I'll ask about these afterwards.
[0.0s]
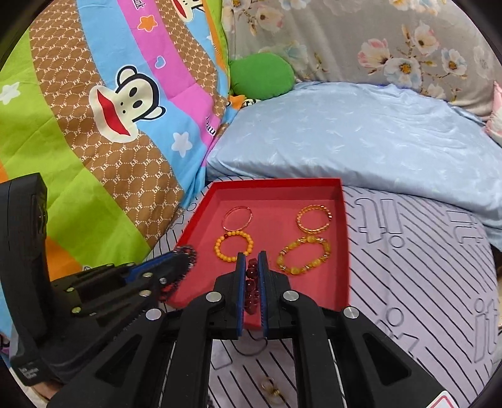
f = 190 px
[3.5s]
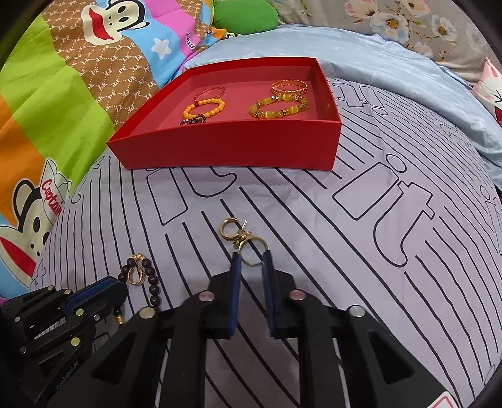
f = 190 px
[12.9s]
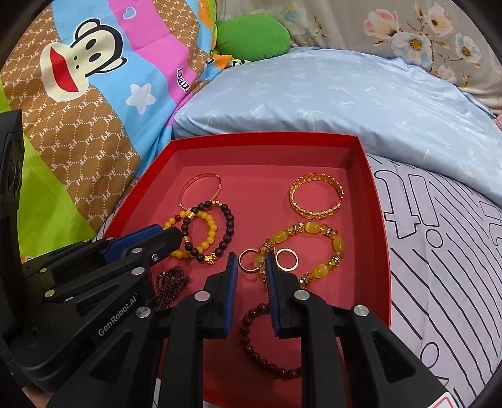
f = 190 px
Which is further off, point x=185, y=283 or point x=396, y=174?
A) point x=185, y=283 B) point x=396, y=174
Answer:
B)
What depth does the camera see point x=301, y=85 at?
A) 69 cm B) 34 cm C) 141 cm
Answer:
B)
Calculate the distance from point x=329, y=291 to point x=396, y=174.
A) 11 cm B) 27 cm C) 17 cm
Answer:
C)
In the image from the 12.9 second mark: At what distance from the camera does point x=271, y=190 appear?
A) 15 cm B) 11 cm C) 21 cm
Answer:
C)
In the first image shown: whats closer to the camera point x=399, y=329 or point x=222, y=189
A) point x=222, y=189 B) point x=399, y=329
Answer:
B)
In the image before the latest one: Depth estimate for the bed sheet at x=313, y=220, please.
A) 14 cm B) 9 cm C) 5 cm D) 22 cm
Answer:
A)
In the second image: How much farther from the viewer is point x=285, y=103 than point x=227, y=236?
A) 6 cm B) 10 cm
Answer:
B)
